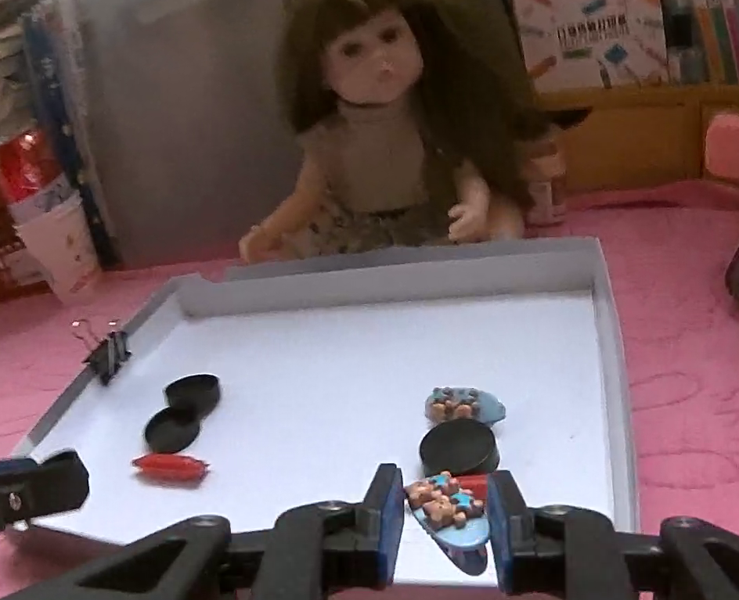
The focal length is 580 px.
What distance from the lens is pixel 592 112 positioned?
1.393 ft

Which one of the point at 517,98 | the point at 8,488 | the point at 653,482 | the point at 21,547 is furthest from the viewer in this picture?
the point at 517,98

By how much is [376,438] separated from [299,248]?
204mm

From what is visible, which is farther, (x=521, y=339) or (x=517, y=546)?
(x=521, y=339)

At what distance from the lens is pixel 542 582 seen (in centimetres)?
8.6

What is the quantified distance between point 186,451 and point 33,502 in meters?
0.129

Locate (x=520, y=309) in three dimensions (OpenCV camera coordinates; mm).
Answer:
(89, 5, 335)

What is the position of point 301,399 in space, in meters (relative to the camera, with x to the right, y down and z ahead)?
(-0.038, 0.053, 0.313)

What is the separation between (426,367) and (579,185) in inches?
9.36

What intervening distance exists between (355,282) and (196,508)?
7.08 inches

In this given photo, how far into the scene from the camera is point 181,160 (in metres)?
0.533

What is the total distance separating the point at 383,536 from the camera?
96 millimetres

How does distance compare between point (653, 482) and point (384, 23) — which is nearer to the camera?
point (653, 482)

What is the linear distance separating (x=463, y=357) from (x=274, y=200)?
27.9cm

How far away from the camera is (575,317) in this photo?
314 millimetres

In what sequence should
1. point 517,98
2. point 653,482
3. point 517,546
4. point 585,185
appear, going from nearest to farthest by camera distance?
point 517,546
point 653,482
point 517,98
point 585,185

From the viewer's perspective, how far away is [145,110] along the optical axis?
0.522 metres

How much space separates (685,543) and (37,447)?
32.4cm

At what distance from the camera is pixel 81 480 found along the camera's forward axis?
0.201m

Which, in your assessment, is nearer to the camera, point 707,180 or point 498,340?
point 498,340

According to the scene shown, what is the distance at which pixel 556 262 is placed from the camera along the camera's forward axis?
1.101 feet

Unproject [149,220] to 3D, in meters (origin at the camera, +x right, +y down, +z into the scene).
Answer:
(-0.223, -0.081, 0.557)

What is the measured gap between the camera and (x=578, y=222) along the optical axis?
1.397ft
